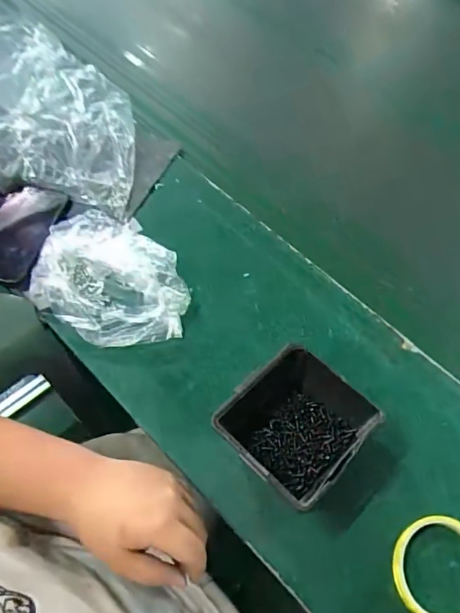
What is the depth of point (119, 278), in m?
0.518
